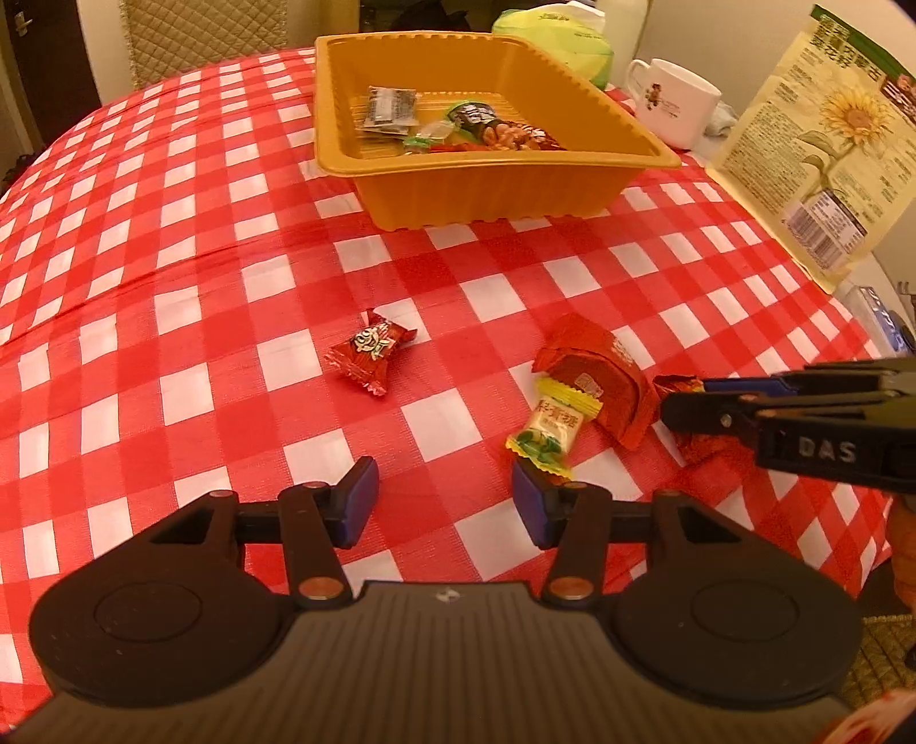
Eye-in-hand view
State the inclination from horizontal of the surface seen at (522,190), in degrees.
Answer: about 74°
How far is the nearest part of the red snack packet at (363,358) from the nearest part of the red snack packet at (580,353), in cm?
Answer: about 5.6 cm
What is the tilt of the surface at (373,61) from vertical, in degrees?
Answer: about 15°
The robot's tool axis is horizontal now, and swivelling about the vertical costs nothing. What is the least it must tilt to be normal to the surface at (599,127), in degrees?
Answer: about 12°
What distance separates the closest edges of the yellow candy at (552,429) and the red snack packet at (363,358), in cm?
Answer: about 5.7 cm
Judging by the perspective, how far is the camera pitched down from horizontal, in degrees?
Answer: about 59°
